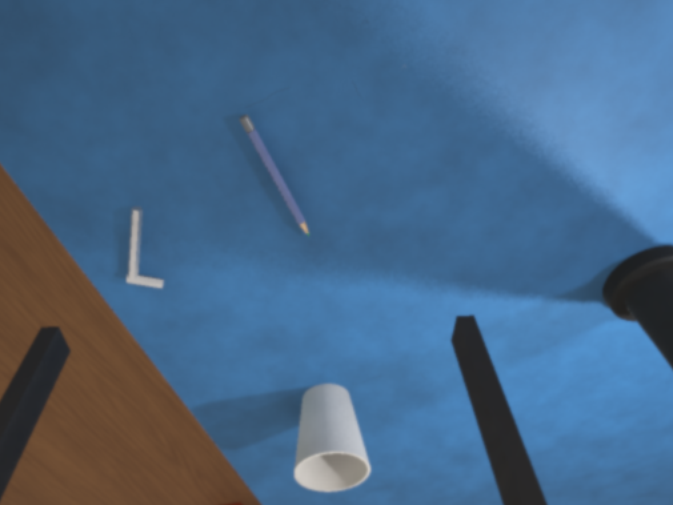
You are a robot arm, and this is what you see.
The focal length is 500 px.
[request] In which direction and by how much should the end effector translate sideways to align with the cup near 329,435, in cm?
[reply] 3.6 centimeters right.
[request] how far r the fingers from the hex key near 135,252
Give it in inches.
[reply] 14.0 inches.
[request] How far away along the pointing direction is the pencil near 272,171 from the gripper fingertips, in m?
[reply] 0.277 meters.
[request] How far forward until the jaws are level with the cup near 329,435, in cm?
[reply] 21.0 centimeters.
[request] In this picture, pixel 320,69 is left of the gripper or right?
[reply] Right.
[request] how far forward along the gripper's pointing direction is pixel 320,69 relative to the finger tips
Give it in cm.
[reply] 28.6 centimeters.
